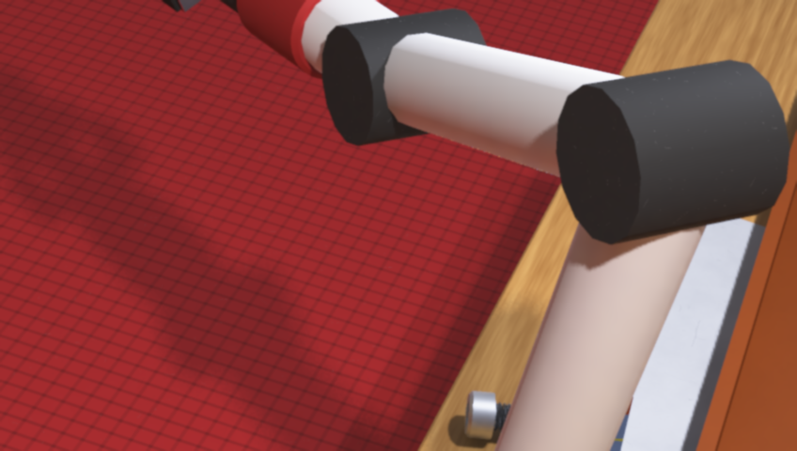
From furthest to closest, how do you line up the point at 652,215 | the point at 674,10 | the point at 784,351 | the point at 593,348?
the point at 674,10 > the point at 784,351 > the point at 593,348 > the point at 652,215

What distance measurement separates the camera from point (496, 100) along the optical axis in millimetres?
1040

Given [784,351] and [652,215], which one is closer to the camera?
[652,215]

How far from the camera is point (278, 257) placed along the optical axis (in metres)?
2.691

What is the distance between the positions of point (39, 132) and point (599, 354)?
6.413 feet

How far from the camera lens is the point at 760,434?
58.71 inches

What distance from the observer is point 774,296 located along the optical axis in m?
1.621

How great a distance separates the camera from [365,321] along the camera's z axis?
2610 mm

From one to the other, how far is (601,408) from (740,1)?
1038 mm

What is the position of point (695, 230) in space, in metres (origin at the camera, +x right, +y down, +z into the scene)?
(0.126, 0.002, 0.932)

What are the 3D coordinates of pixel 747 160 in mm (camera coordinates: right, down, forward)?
(144, -27, 903)

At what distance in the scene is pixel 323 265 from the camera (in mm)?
2689

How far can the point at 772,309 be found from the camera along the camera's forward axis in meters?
1.607

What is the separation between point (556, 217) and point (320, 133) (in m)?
1.271

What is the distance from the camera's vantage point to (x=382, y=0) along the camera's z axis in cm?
322.4

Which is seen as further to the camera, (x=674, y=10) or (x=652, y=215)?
(x=674, y=10)

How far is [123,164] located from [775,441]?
147.4cm

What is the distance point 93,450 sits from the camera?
93.49 inches

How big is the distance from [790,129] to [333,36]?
0.700m

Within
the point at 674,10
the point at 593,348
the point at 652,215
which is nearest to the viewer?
the point at 652,215

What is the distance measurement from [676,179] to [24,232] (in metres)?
1.871

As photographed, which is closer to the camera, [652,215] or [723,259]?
[652,215]

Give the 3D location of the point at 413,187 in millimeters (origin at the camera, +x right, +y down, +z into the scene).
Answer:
(19, -49, 2846)
